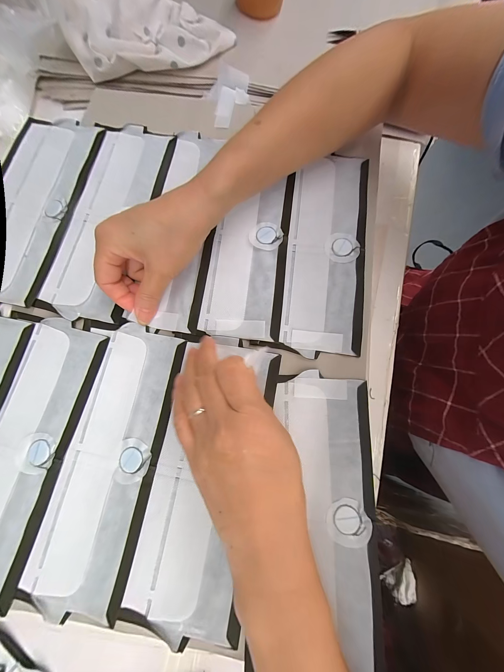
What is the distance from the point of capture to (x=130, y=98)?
310 millimetres

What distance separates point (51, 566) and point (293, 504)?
0.217m

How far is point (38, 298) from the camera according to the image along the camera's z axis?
0.252 metres

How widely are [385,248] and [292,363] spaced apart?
7.38 inches

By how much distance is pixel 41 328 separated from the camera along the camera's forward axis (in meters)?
0.247

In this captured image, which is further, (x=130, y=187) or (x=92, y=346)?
(x=130, y=187)

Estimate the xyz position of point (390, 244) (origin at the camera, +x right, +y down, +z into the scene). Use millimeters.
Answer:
(169, -112, 294)

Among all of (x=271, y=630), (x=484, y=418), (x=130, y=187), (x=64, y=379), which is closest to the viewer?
(x=271, y=630)

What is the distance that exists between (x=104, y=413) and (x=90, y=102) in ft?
1.345

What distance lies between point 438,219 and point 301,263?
1.089 feet

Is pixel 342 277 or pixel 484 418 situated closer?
pixel 484 418

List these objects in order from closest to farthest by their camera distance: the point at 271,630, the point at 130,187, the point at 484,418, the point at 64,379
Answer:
the point at 271,630
the point at 484,418
the point at 64,379
the point at 130,187

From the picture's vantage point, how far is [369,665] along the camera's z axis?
185 millimetres

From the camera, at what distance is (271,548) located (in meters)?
0.141

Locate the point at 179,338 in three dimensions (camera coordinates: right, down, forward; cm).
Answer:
(-7.3, 0.2, 24.3)

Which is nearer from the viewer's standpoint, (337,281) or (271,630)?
(271,630)

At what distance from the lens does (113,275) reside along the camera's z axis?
217 millimetres

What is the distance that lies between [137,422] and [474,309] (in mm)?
321

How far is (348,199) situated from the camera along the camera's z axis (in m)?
0.274

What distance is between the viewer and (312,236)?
0.265 metres

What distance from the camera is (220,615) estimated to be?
193mm

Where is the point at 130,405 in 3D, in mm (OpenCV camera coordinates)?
(-117, 66, 232)

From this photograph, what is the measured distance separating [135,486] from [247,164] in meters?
0.294
